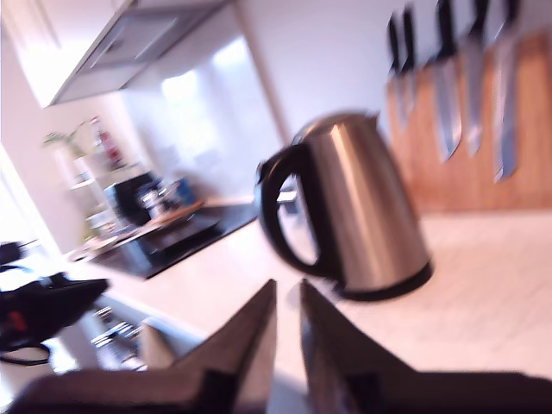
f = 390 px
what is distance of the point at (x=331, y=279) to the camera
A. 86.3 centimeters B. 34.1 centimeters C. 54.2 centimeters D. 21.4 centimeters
C.
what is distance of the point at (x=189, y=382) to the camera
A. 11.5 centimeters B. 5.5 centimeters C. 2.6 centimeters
B.
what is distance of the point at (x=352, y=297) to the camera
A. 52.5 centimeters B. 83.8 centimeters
A.
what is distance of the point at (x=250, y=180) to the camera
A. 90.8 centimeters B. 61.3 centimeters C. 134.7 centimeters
C.
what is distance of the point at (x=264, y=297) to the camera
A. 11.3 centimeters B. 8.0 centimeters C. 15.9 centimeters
A.
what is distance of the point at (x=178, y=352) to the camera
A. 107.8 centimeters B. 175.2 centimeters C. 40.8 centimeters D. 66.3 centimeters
D.
